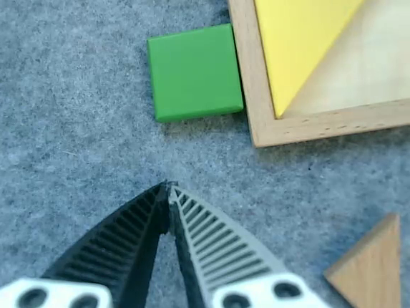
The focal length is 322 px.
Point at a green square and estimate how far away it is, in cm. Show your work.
Location: (195, 74)
Opposite edges: (150, 80), (237, 67)
Span in pixels = √((237 − 150)² + (80 − 67)²) = 88 px
Actual span ≈ 3.4 cm
Depth = focal length × actual span ÷ span in pixels = 322 × 3.4 ÷ 88 = 12.4 cm
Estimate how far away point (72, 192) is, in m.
0.136
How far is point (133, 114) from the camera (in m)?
0.135
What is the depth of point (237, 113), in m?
0.130
